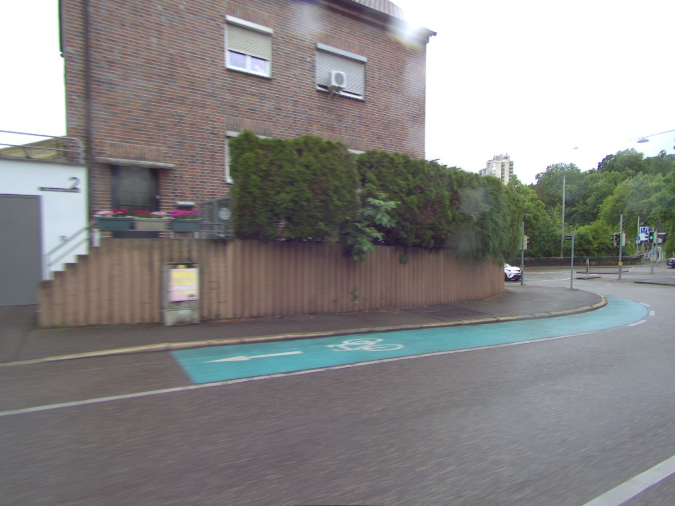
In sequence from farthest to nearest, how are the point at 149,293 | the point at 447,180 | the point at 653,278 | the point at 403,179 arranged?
the point at 653,278 > the point at 447,180 > the point at 403,179 > the point at 149,293

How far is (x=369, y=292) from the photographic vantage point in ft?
34.5

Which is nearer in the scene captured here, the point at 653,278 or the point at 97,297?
the point at 97,297

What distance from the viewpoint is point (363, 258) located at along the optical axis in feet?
34.1

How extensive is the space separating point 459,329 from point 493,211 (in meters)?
5.47

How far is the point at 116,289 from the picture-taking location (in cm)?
748

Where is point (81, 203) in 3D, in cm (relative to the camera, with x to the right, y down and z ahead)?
(-545, -102, 885)

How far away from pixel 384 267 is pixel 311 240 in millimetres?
2473

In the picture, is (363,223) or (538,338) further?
(363,223)

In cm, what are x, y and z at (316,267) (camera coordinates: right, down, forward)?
(-48, 34, 965)

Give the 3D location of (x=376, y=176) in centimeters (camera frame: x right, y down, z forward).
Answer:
(93, -173, 987)

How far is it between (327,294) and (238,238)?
2.49 m

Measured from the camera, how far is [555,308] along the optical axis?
12353 millimetres

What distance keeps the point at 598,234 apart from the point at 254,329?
45642 mm

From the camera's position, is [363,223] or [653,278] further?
[653,278]

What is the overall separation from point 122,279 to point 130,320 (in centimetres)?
73

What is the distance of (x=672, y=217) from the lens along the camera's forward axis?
46567 mm

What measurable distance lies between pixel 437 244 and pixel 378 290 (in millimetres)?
2446

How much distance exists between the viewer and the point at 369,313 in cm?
1023

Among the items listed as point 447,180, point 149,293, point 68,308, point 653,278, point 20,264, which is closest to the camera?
point 68,308

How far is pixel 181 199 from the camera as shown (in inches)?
407

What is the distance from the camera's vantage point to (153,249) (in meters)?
7.80

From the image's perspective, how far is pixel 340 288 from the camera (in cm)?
1001
